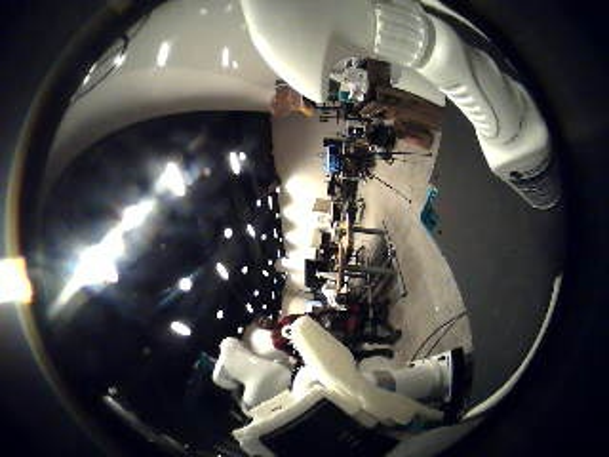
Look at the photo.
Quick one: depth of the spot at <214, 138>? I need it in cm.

It's about 303.1 centimetres away.

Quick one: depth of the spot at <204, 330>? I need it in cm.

It's about 309.1 centimetres away.

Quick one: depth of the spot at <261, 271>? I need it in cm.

It's about 600.1 centimetres away.

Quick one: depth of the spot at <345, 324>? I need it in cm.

It's about 175.9 centimetres away.

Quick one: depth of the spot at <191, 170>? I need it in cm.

It's about 265.8 centimetres away.

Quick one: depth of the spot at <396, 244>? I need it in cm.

It's about 188.0 centimetres away.

